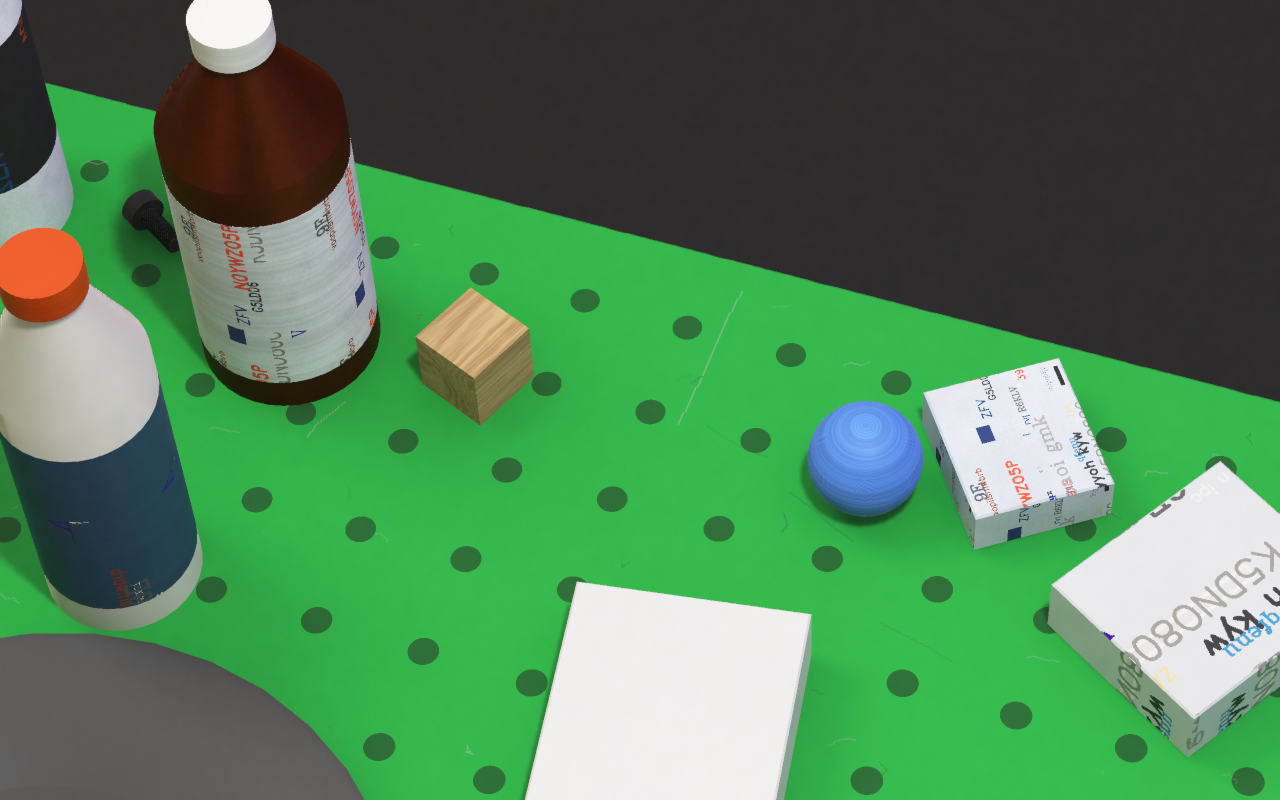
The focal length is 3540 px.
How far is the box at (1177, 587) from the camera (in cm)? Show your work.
Real span ≈ 7.7 cm
Edges: (1131, 527), (1263, 698)
Apparent span = √((1263 − 1131)² + (698 − 527)²) = 216 px
Depth = focal length × real span ÷ apparent span = 3540 × 7.7 ÷ 216 = 126.2 cm
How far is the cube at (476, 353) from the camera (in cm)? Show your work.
Real span ≈ 4.4 cm
Edges: (435, 392), (515, 319)
Apparent span = √((515 − 435)² + (392 − 319)²) = 108 px
Depth = focal length × real span ÷ apparent span = 3540 × 4.4 ÷ 108 = 144.2 cm
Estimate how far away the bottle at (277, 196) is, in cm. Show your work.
Real span ≈ 6.8 cm
Edges: (172, 215), (357, 183)
Apparent span = √((357 − 172)² + (215 − 183)²) = 188 px
Depth = focal length × real span ÷ apparent span = 3540 × 6.8 ÷ 188 = 128.0 cm
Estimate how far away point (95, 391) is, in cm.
120.0
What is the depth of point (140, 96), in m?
2.294
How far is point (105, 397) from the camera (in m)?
1.203
